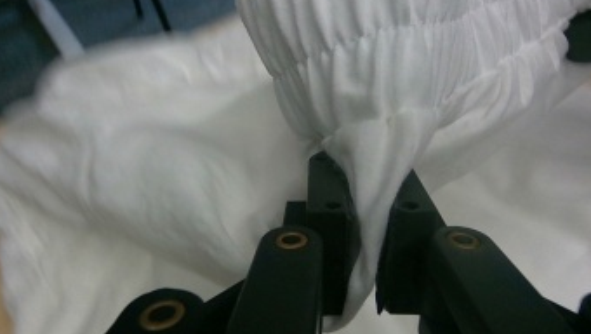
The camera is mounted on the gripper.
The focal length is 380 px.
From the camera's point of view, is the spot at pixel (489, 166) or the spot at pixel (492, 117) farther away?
spot at pixel (489, 166)
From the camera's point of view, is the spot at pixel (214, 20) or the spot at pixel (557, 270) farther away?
spot at pixel (214, 20)
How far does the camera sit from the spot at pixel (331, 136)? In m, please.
0.099
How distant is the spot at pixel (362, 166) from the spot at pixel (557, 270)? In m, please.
0.195
